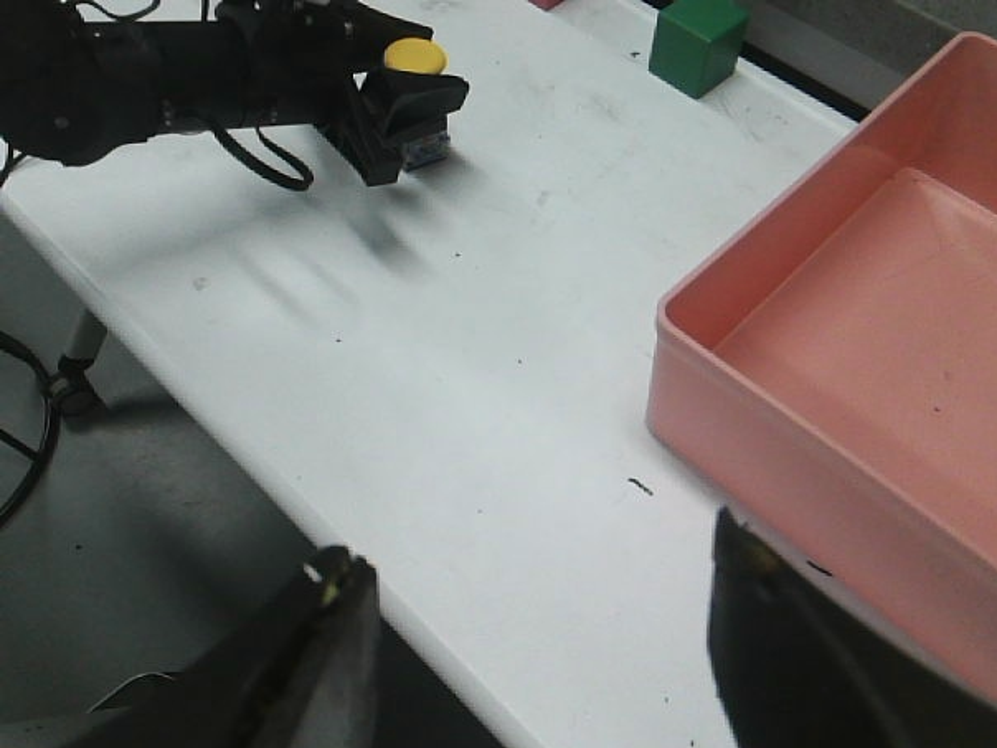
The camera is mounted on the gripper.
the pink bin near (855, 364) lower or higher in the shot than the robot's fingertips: higher
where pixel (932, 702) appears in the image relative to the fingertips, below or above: below
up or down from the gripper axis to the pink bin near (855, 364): down
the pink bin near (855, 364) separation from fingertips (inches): 16
